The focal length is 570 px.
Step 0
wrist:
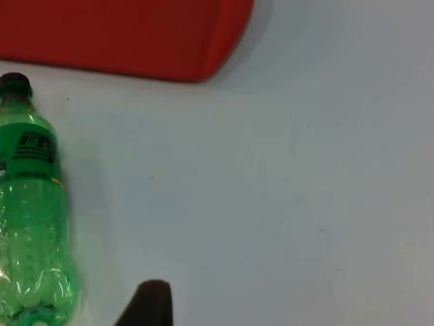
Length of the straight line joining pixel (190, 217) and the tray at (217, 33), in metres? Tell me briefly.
About 0.234 m.
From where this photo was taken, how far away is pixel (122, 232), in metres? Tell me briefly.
The depth is 0.462 m.
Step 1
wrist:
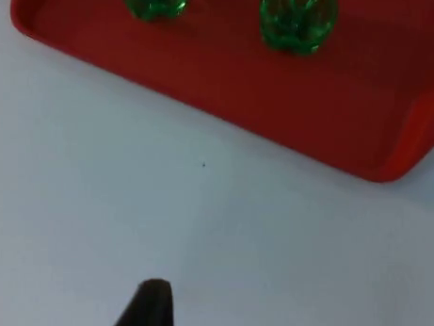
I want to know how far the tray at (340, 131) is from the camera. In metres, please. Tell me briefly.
0.445 m.
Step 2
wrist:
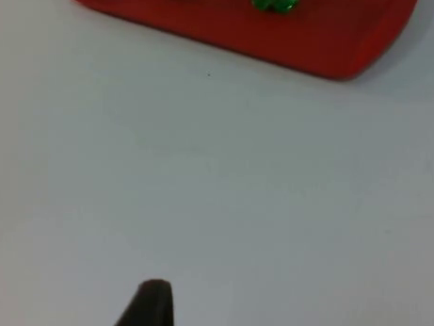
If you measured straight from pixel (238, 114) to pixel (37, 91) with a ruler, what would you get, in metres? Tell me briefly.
Roughly 0.201 m in a straight line.
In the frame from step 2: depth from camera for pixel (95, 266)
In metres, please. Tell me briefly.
I'd say 0.442 m.
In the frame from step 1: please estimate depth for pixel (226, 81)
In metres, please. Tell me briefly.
Approximately 0.462 m.
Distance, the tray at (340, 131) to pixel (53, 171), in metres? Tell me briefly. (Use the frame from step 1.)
Somewhere around 0.223 m.
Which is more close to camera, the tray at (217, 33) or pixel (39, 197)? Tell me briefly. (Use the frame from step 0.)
Looks like pixel (39, 197).
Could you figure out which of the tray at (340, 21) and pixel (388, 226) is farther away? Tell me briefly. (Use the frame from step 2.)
The tray at (340, 21) is deeper.
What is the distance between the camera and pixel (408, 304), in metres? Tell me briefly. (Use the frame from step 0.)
Depth: 0.426 m.
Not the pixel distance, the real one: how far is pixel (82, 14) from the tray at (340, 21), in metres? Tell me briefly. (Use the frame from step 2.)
Best guess: 0.285 m.
